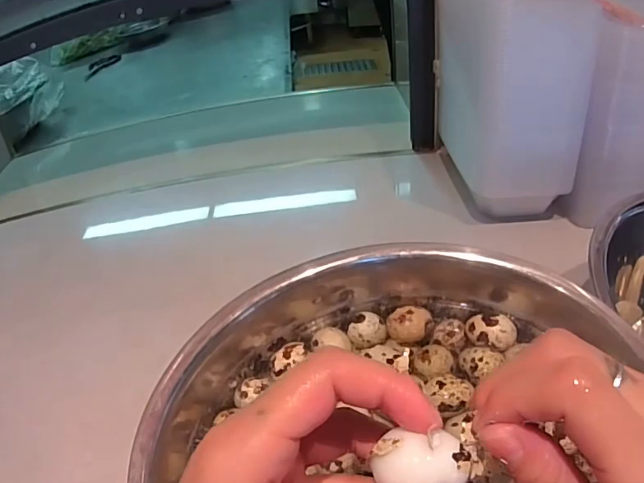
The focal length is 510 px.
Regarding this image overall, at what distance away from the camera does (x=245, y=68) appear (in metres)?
1.06

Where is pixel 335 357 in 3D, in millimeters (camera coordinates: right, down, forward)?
(4, 32, 137)

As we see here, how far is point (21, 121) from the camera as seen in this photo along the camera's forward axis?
0.88m

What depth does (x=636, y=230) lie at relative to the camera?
320 mm

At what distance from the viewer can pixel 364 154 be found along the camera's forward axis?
62.7cm

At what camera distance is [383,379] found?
13.6 cm

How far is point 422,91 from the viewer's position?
22.44 inches

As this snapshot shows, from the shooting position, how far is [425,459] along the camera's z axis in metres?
0.13

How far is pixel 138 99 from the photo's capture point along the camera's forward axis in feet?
3.30

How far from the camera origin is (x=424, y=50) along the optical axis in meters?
0.54
